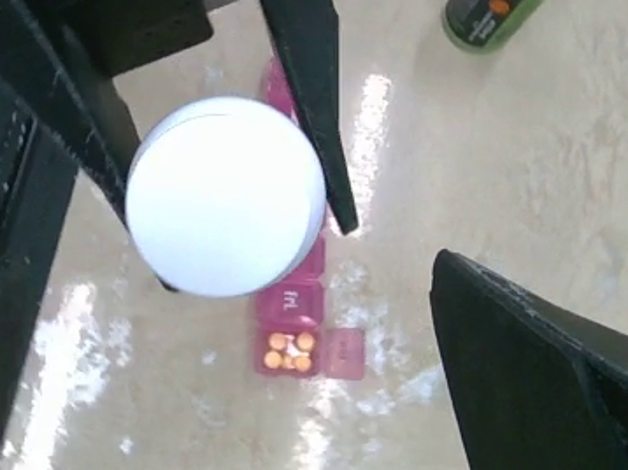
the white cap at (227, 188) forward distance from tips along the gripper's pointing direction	10 mm
